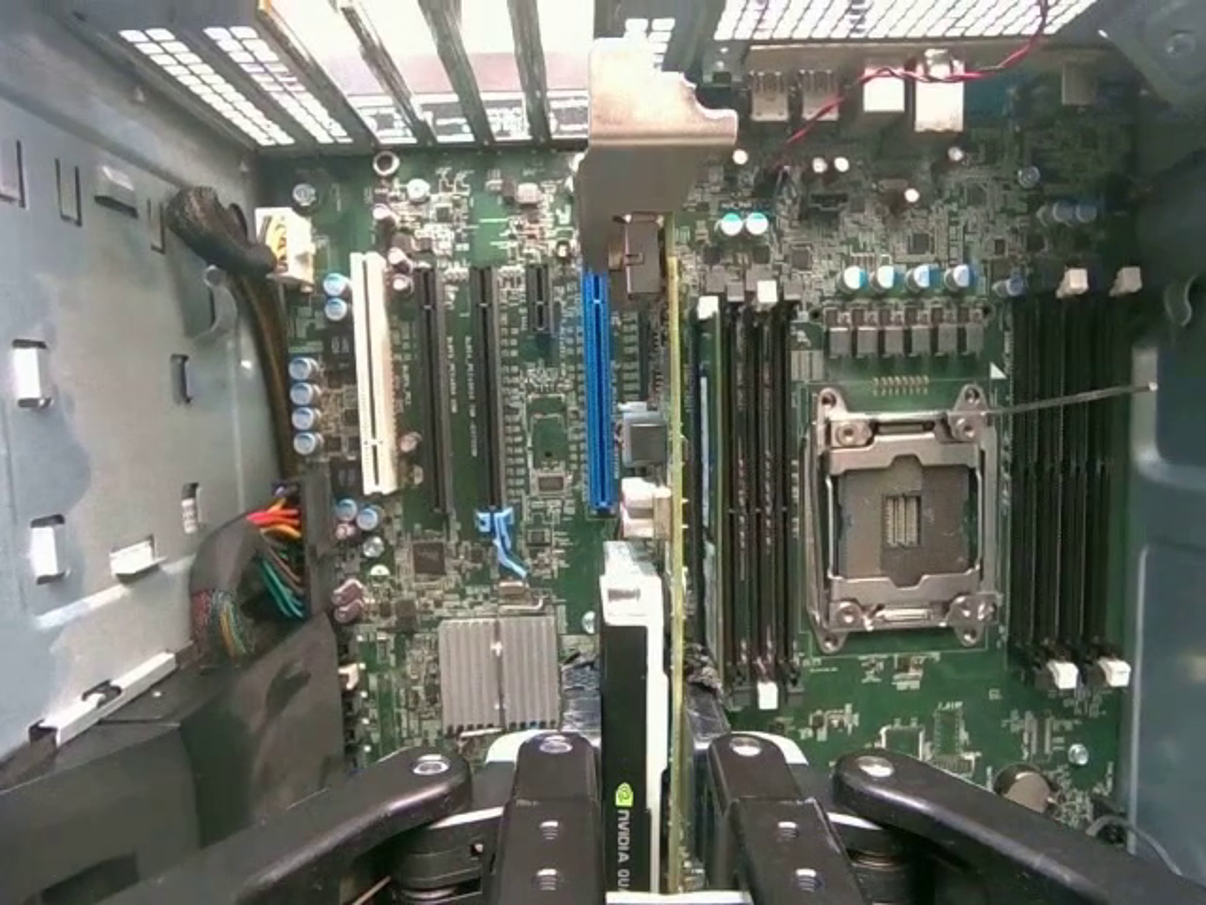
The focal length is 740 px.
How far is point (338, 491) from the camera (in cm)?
27.7
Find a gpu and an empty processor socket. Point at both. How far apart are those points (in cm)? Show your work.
Gpu: pixel (634, 641), depth ~ 12.5 cm
Empty processor socket: pixel (903, 510), depth ~ 28.6 cm
Offset across the image ~ 11.2 cm
Depth offset = 28.6 - 12.5 = 16.1 cm
Straight-line distance = sqrt(offset across the image**2 + depth offset**2) = sqrt(11.2**2 + 16.1**2) = 19.6 cm
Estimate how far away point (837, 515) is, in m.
0.284
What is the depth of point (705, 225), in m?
0.277
